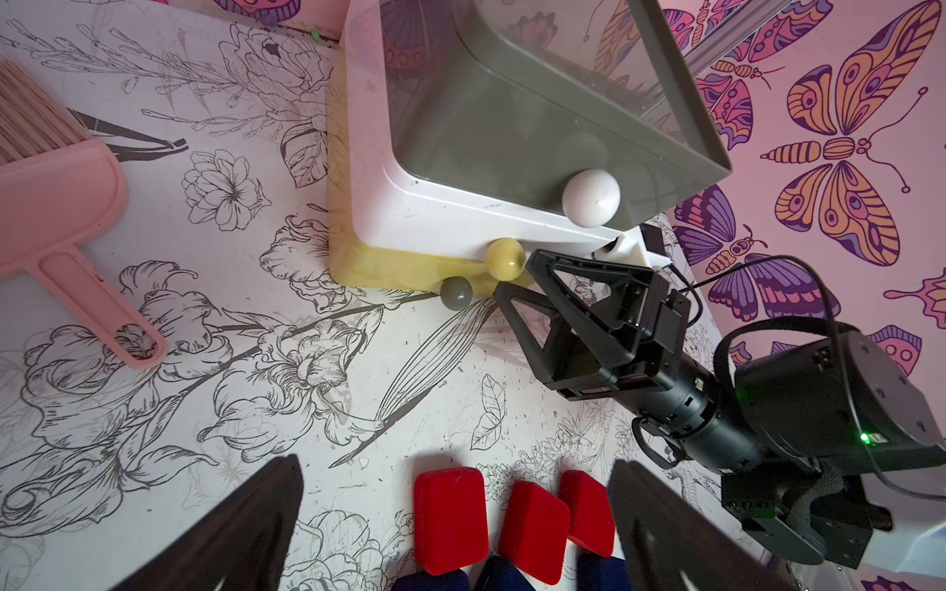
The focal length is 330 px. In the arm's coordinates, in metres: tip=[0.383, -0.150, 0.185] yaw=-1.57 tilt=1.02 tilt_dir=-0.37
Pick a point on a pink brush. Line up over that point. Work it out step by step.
Pink brush: at (64, 187)
Going straight down, the gripper lands at: (330, 468)
Gap right in the image ≈ -0.181 m
Gap up in the image ≈ 0.143 m
Image right, in the arm's axes = (cos(yaw), sin(yaw)) = (cos(-1.57), sin(-1.57)) = (0.001, -1.000)
Image up, in the arm's axes = (-sin(yaw), cos(yaw)) = (1.000, 0.001)
Move = gap right × image right + gap up × image up = -0.181 × (0.001, -1.000) + 0.143 × (1.000, 0.001) = (0.143, 0.181) m
New position = tip + move = (0.383, -0.150) + (0.143, 0.181) = (0.526, 0.031) m
Length of the move = √(0.143² + 0.181²) = 0.231 m
Lined up before the move (within 0.02 m)? 0.231 ≥ 0.02, so no
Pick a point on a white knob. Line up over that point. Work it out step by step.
White knob: at (592, 189)
Going straight down, the gripper lands at: (330, 468)
Gap right in the image ≈ 0.074 m
Gap up in the image ≈ 0.122 m
Image right, in the arm's axes = (cos(yaw), sin(yaw)) = (cos(-1.57), sin(-1.57)) = (0.001, -1.000)
Image up, in the arm's axes = (-sin(yaw), cos(yaw)) = (1.000, 0.001)
Move = gap right × image right + gap up × image up = 0.074 × (0.001, -1.000) + 0.122 × (1.000, 0.001) = (0.122, -0.074) m
New position = tip + move = (0.383, -0.150) + (0.122, -0.074) = (0.505, -0.224) m
Length of the move = √(0.122² + (-0.074)²) = 0.143 m
Lined up before the move (within 0.02 m)? 0.143 ≥ 0.02, so no
